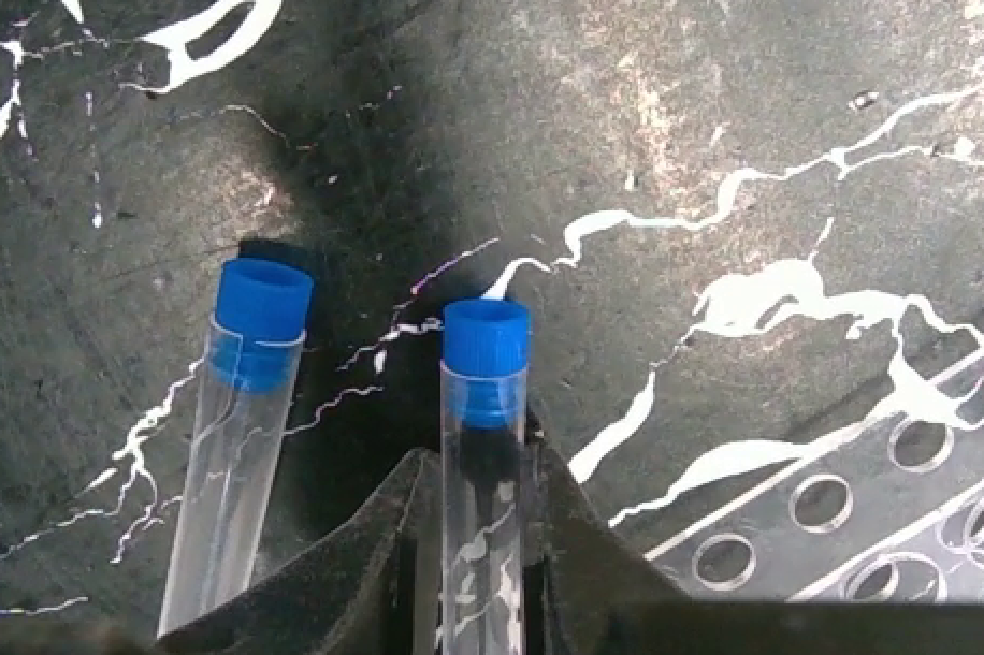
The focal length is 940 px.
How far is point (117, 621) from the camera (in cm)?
15.7
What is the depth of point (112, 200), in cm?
13.2
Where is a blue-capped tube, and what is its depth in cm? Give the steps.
Location: (263, 288)
Endpoints: (191, 442), (275, 460)
Span in the image = √((275 - 191)² + (460 - 442)²) = 86 px
Physical span ≈ 1.2 cm
Distance = focal length × physical span / span in the image = 940 × 1.2 / 86 = 13.1 cm
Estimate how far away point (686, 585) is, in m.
0.17
